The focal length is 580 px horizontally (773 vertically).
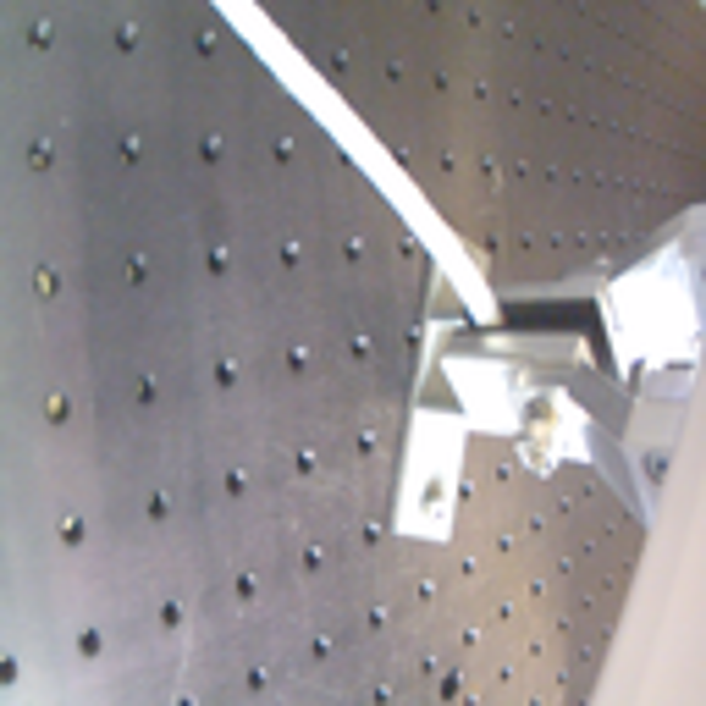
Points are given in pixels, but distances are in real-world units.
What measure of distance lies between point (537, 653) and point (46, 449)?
0.233 meters

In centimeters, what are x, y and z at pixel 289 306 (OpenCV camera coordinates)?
(-1.8, -1.0, 17.6)

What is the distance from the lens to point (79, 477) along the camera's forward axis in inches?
5.43

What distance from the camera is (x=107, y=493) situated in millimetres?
143

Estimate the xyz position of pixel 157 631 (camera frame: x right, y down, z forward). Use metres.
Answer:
(-0.054, 0.059, 0.150)

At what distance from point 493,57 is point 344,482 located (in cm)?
15.2

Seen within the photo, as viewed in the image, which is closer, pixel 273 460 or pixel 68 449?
pixel 68 449

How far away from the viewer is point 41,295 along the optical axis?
0.132 meters

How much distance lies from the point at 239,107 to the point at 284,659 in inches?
5.10

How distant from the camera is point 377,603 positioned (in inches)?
7.81

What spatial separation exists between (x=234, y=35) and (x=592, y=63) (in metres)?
0.221

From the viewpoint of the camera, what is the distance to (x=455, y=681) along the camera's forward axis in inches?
8.89

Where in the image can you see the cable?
[350, 129]

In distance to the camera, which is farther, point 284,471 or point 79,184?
point 284,471

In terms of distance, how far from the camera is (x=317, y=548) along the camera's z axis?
0.183 m

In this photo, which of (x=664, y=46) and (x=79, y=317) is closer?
(x=79, y=317)

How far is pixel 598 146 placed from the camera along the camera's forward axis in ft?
0.960

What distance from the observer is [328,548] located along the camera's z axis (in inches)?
7.29
